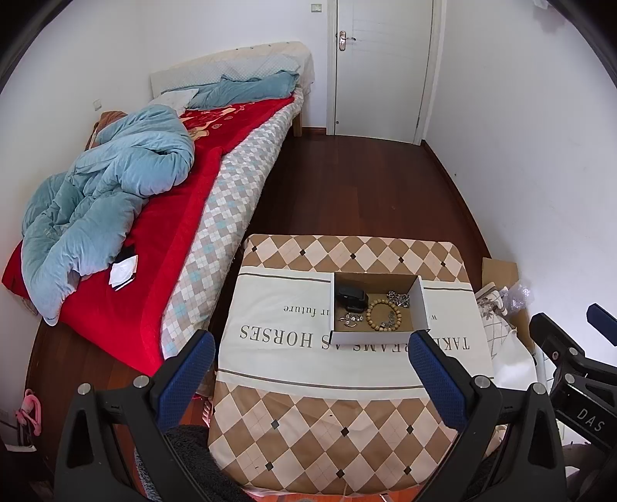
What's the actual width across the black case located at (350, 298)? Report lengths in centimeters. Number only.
6.7
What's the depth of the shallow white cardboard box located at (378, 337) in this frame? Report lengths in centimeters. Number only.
39.3
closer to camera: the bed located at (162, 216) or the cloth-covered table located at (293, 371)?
cloth-covered table
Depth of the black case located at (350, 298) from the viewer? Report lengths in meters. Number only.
0.450
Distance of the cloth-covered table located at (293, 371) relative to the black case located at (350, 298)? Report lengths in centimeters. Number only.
17.5
